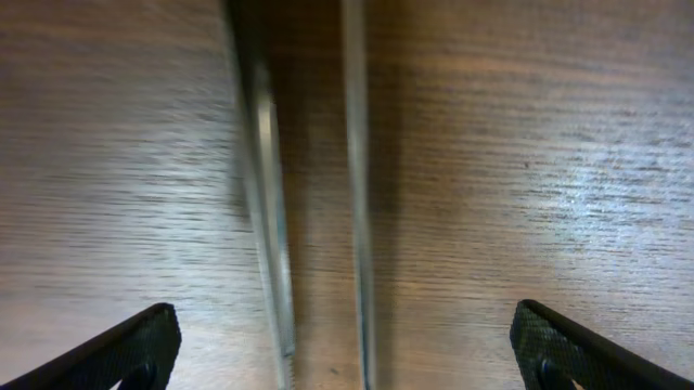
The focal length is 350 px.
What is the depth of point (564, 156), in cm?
9.2
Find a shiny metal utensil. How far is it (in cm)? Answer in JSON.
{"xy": [261, 144], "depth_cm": 9.4}
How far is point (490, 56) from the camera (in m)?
0.079
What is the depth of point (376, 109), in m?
0.087
